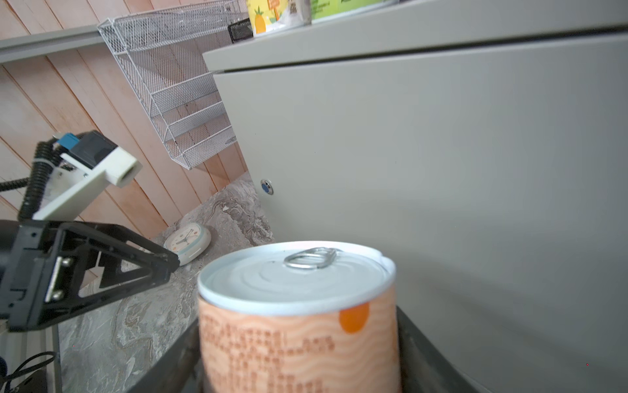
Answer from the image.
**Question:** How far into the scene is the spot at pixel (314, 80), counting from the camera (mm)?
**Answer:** Approx. 178 mm.

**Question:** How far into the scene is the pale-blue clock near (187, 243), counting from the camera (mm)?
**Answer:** Approx. 502 mm.

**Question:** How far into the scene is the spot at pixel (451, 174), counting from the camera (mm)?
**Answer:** Approx. 143 mm.

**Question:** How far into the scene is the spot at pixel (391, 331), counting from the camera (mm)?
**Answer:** Approx. 66 mm.

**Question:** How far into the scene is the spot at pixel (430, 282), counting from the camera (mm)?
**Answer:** Approx. 207 mm.

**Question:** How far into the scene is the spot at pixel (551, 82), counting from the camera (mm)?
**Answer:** Approx. 95 mm.

